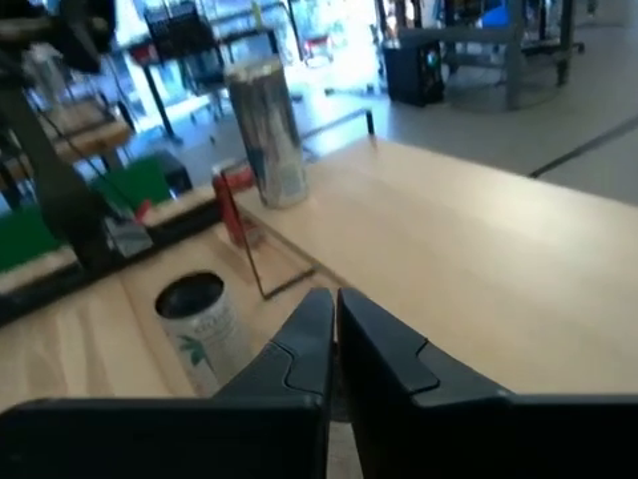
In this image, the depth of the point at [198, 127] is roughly 3.627 meters.
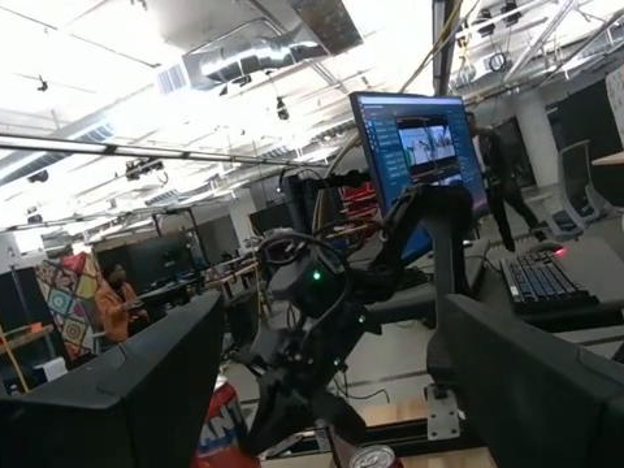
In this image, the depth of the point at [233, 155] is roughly 5.366 meters.
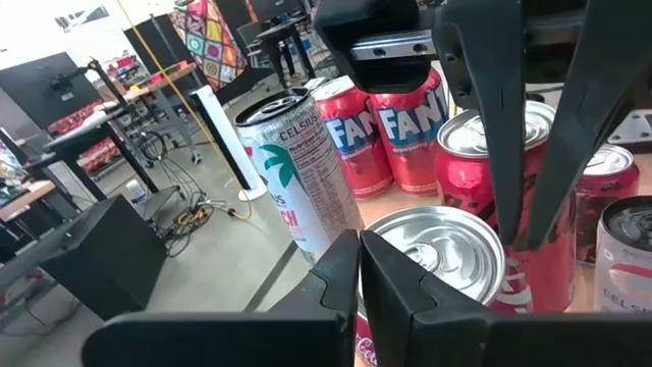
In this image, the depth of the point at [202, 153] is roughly 4.114 meters.
